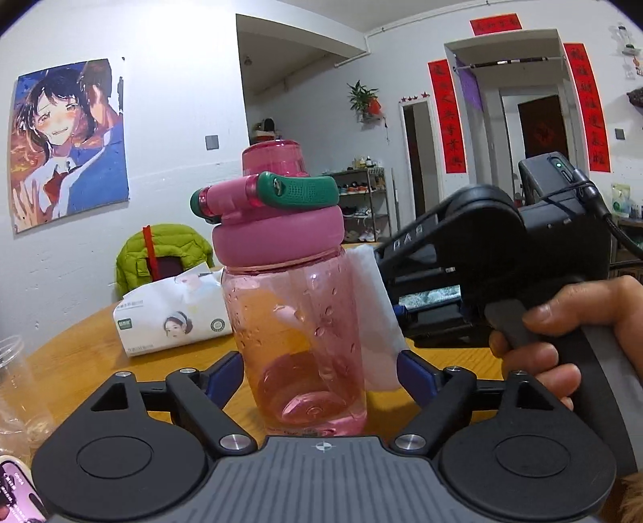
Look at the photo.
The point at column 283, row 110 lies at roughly 351.4 centimetres from the camera.
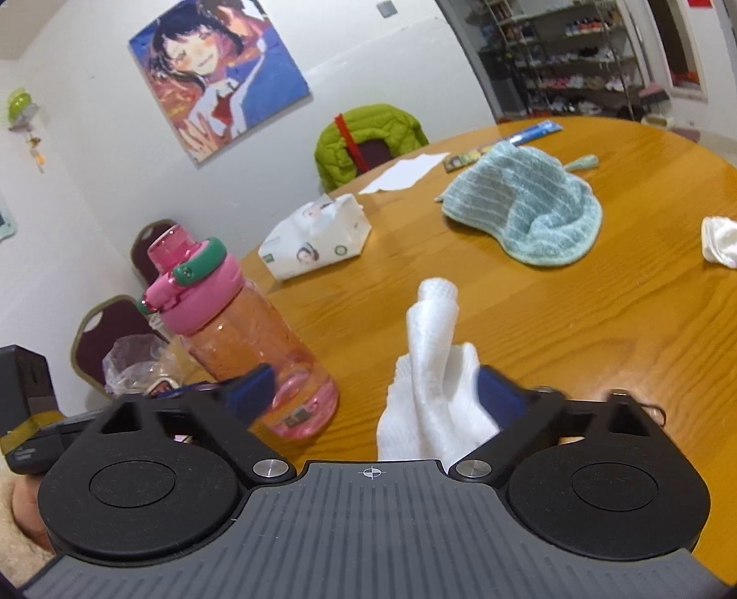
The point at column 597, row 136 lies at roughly 43.9 centimetres from the camera.
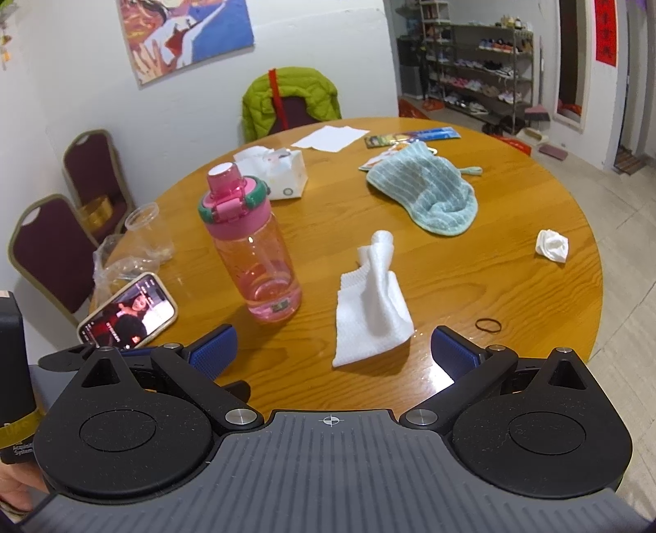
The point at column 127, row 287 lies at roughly 36.9 centimetres from the camera.
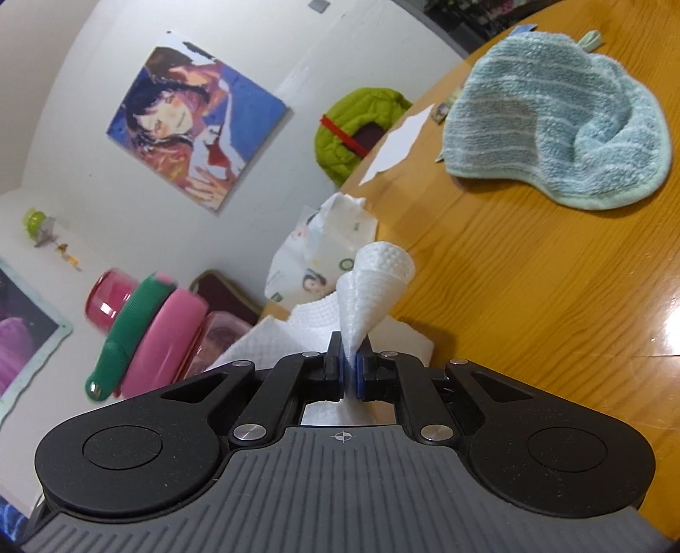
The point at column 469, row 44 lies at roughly 267.8 centimetres from the camera.
